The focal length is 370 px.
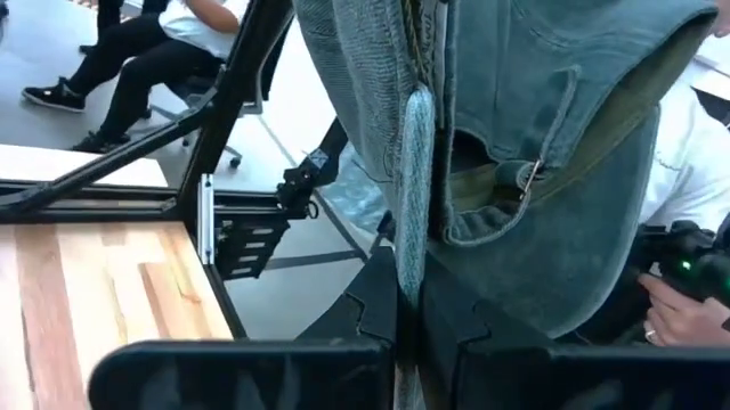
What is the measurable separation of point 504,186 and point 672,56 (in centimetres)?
7.5

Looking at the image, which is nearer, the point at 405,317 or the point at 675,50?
the point at 405,317

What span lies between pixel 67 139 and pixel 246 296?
1125 mm

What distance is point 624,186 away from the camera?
5.77 inches

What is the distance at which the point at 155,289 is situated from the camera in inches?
21.31

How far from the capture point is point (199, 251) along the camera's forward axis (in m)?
0.633

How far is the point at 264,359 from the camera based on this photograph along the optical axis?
3.4 cm

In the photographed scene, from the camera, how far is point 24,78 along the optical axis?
6.181 ft

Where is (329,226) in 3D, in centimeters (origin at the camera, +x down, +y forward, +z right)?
(12.2, 252.3, -26.0)

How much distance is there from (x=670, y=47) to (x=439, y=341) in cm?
13.9

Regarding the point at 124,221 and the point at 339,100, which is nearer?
the point at 339,100

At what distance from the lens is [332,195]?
2.906 metres

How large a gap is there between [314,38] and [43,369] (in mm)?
494

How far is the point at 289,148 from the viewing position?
10.225ft

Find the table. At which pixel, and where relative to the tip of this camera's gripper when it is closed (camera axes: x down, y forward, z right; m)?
(97, 302), offset (0.106, 0.374, -0.367)

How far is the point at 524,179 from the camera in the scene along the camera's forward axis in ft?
0.433

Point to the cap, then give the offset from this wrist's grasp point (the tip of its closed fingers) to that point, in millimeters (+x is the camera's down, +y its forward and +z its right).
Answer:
(513, 104), offset (-60, 34, 47)

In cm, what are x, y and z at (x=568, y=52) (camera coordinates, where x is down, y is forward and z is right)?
(-6.0, 14.1, 7.8)

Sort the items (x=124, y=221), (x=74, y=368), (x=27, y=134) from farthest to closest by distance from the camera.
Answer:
(x=27, y=134), (x=124, y=221), (x=74, y=368)
